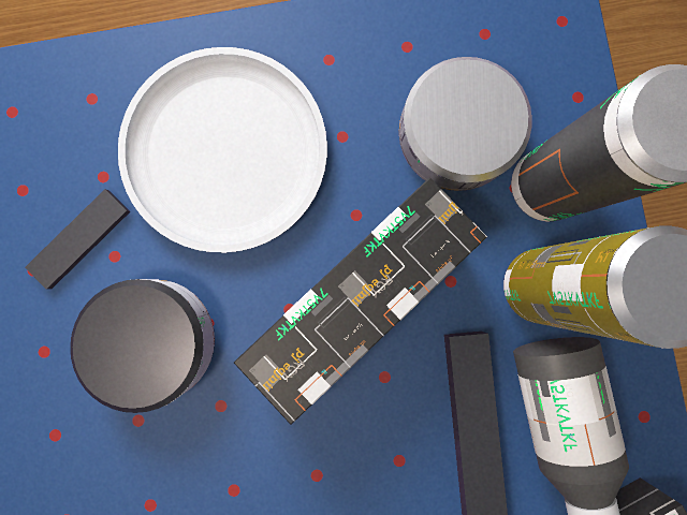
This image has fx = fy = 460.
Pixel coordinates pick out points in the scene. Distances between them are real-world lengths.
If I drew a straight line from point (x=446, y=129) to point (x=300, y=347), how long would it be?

0.167 m

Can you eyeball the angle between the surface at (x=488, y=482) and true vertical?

90°

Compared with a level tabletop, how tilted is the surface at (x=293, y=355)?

0°

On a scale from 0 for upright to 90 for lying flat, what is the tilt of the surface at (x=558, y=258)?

0°

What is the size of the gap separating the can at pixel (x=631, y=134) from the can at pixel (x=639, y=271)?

0.019 m

